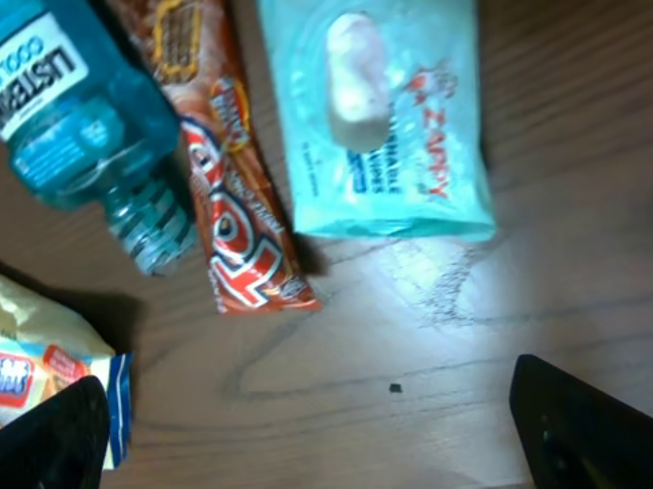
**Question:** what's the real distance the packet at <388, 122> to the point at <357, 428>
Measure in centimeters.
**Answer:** 19.6 centimeters

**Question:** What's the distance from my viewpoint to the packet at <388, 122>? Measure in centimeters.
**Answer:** 14.4 centimeters

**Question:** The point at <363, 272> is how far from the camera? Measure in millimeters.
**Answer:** 216 millimeters

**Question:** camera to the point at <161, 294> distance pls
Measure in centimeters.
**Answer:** 24.4 centimeters

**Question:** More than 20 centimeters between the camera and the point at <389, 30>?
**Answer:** No

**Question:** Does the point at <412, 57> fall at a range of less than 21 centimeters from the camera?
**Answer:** Yes

